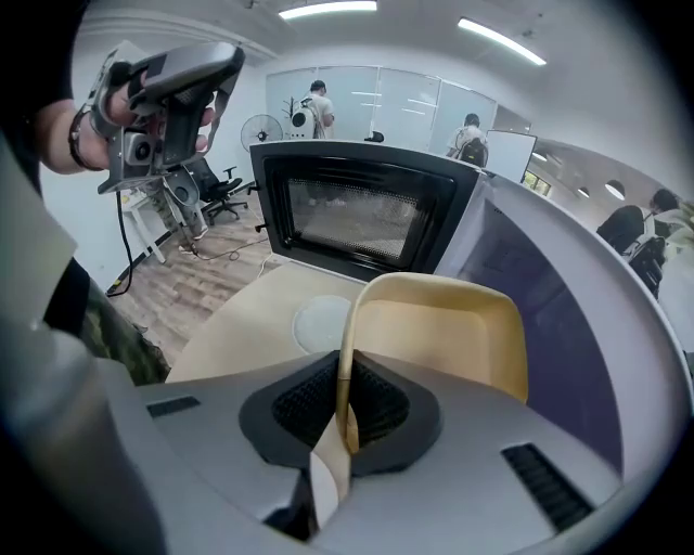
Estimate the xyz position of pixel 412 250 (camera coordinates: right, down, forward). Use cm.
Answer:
(11.2, -3.9, 27.2)

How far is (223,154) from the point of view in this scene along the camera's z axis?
6.979ft

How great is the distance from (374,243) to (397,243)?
4.1cm

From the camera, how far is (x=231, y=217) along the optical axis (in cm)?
212.6

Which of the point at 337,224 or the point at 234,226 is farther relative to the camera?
the point at 234,226

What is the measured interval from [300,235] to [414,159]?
25.5 centimetres

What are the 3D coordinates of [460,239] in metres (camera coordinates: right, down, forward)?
(0.168, -0.052, 0.216)

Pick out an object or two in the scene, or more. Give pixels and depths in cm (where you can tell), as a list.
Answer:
- microwave door [358, 211]: 26.3 cm
- food container [439, 336]

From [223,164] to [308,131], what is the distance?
1878mm

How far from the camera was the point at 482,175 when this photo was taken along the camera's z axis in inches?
5.89

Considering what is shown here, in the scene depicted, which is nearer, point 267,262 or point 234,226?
point 267,262

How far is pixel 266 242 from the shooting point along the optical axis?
5.703ft

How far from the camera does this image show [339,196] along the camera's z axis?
0.25 meters

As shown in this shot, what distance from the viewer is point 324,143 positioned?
0.20m

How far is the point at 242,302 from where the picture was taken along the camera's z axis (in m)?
0.30

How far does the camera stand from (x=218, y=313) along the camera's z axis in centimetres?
27.4

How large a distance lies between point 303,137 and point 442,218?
2.21 meters

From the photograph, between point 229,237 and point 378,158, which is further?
point 229,237
